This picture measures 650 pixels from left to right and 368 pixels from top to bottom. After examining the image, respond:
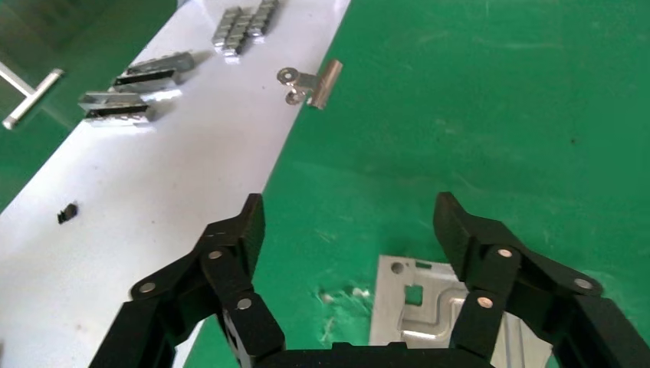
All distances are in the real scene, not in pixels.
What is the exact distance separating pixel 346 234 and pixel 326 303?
0.055 metres

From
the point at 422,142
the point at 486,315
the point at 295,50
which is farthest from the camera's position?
the point at 295,50

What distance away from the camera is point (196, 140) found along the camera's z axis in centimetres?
51.4

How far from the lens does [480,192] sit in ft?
0.864

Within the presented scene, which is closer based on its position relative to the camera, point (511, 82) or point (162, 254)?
point (511, 82)

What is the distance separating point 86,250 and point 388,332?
43.2 cm

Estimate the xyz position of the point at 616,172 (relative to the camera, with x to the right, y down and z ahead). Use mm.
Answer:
(224, -12, 254)

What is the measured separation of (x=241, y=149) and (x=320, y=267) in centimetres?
28.7

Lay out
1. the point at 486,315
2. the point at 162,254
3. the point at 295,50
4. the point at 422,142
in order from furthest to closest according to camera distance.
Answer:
the point at 295,50 → the point at 162,254 → the point at 422,142 → the point at 486,315

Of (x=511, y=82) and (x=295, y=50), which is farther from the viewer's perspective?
(x=295, y=50)

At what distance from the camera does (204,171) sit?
1.571 feet

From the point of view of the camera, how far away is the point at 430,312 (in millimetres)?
221

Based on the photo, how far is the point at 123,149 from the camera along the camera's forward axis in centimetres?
53.8

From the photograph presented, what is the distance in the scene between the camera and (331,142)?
1.037 ft

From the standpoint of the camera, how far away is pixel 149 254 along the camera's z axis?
425 millimetres

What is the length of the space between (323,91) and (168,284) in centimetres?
28.3

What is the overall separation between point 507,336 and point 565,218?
0.099 m

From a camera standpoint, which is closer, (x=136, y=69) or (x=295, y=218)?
(x=295, y=218)

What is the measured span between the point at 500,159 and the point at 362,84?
0.155m

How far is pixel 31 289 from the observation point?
1.430 ft

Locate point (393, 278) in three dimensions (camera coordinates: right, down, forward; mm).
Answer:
(48, 64, 236)

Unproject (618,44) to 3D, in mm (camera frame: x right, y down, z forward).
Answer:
(288, -141, 325)

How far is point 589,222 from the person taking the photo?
9.34 inches
